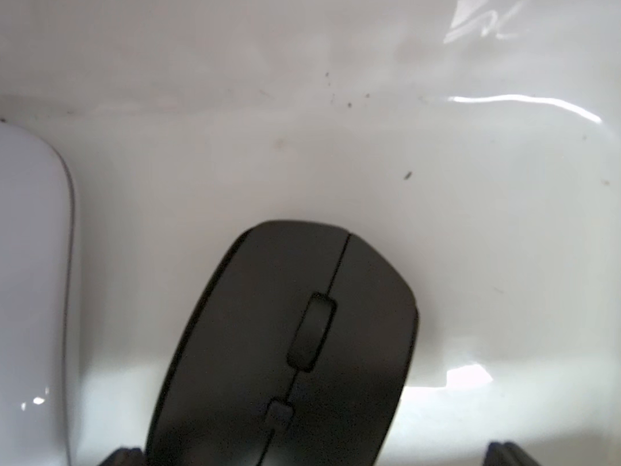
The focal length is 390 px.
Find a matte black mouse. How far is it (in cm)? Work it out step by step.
Pixel: (284, 383)
Edges: (174, 355), (382, 442)
Apparent size = √((382 − 174)² + (442 − 355)²) = 225 px
Real size ≈ 5.5 cm
Depth = focal length × real size ÷ apparent size = 390 × 5.5 ÷ 225 = 9.5 cm
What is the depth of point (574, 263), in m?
0.11
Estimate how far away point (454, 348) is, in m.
0.12
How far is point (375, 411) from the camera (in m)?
0.10
